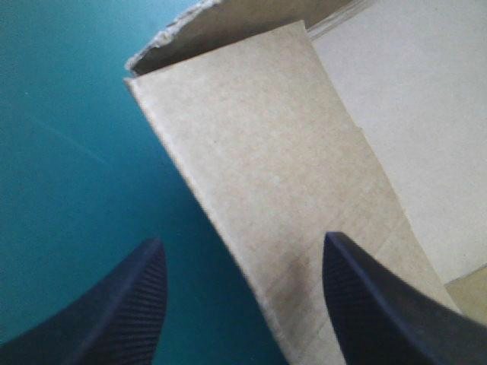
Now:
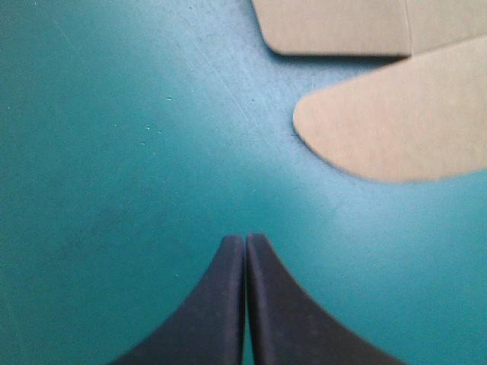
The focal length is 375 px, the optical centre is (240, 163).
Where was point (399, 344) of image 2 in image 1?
out of view
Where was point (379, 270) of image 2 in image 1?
out of view
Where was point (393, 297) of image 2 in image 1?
out of view
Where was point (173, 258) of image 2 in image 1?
out of view
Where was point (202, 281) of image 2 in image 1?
on the gripper
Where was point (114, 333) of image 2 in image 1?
out of view
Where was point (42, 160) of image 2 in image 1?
out of view
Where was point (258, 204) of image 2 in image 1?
out of view
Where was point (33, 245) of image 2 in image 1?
out of view
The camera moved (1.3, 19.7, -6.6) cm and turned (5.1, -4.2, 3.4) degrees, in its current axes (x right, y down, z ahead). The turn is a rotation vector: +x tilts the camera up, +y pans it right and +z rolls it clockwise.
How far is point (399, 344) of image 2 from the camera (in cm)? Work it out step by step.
Same point in image 1: out of view, so can't triangulate
Depth by eye ≈ 28.1 cm
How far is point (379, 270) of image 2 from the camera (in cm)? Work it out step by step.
Same point in image 1: out of view, so can't triangulate
Depth by eye ≈ 28.1 cm
